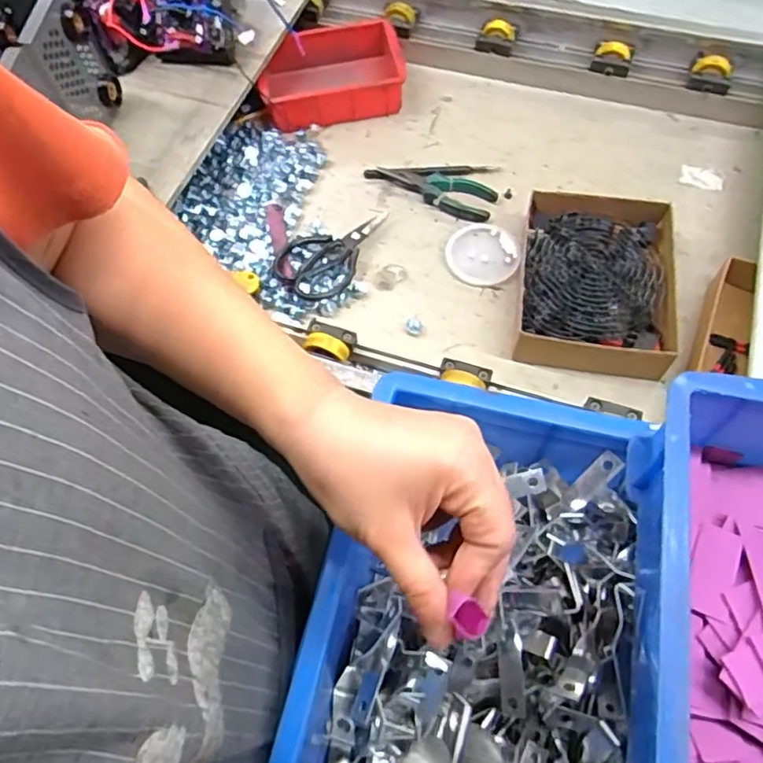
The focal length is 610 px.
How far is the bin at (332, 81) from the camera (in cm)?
85.3
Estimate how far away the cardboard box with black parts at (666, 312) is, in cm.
68.9
